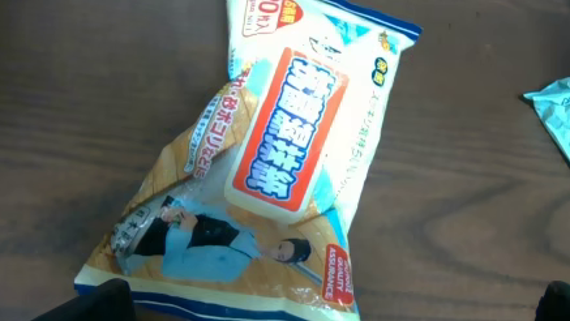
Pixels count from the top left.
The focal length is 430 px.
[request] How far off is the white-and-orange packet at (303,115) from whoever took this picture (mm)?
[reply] roughly 233 millimeters
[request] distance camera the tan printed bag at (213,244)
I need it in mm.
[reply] roughly 209 millimeters
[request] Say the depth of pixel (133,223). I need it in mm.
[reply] roughly 206 millimeters
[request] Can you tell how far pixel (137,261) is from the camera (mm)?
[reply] roughly 204 millimeters
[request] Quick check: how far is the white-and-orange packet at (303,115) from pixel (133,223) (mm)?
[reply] roughly 100 millimeters
